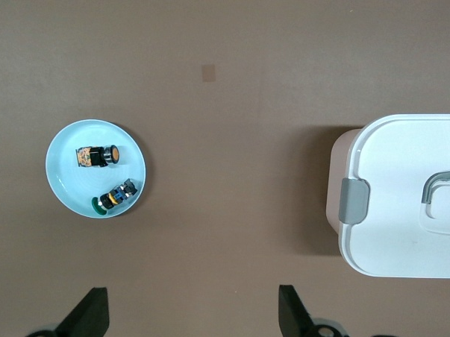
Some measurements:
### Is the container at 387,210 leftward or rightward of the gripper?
right

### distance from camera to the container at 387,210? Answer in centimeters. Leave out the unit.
40.1

